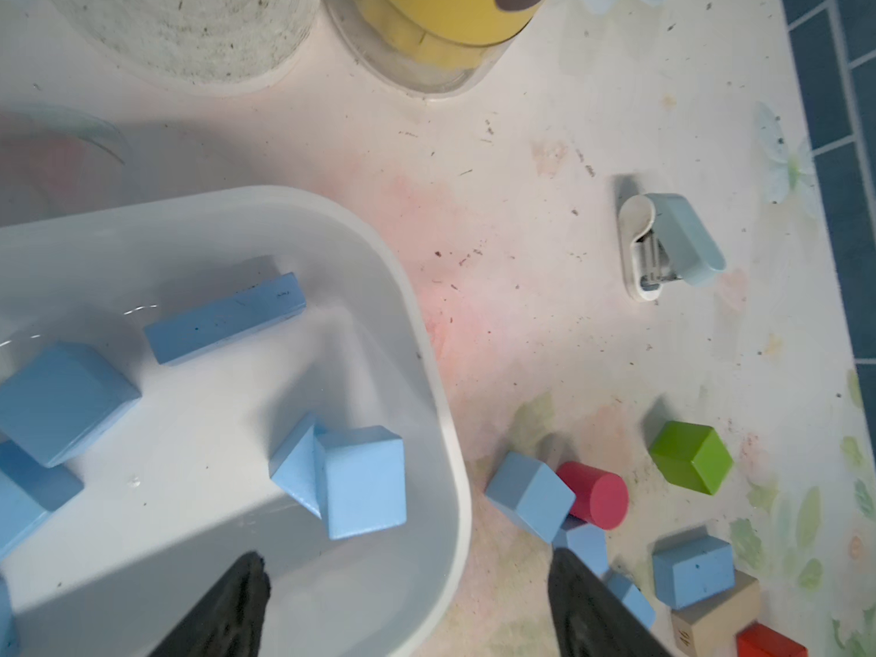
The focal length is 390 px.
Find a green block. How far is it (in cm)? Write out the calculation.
Position in the image: (689, 453)
Opposite edges: (674, 484), (709, 426)
Size in pixels = √((709 - 674)² + (484 - 426)²) = 68 px
True size ≈ 4.3 cm
Distance from the camera = focal length × true size / size in pixels = 390 × 4.3 / 68 = 24.7 cm
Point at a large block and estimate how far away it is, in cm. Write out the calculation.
Position in the image: (273, 301)
Opposite edges: (219, 300), (233, 340)
Size in pixels = √((233 - 219)² + (340 - 300)²) = 42 px
True size ≈ 1.6 cm
Distance from the camera = focal length × true size / size in pixels = 390 × 1.6 / 42 = 14.9 cm
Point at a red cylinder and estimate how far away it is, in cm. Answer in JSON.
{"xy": [600, 489], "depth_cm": 21.5}
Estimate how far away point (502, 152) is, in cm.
23.4
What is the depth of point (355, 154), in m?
0.200
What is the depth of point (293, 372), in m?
0.182
